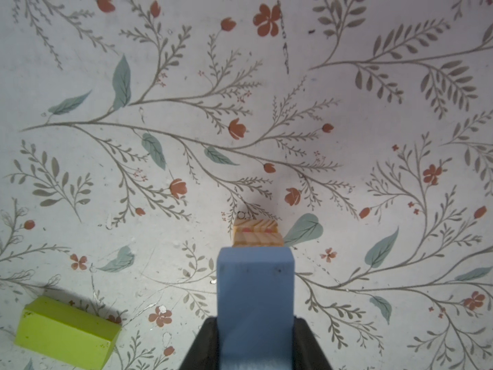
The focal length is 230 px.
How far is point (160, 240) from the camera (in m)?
0.161
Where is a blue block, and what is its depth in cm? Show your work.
Location: (254, 270)
Edges: (218, 329), (292, 329)
Apparent size = 292 - 218 = 74 px
Real size ≈ 2.7 cm
Depth = focal length * real size / apparent size = 230 * 2.7 / 74 = 8.4 cm
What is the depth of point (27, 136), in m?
0.144
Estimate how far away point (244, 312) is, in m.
0.082
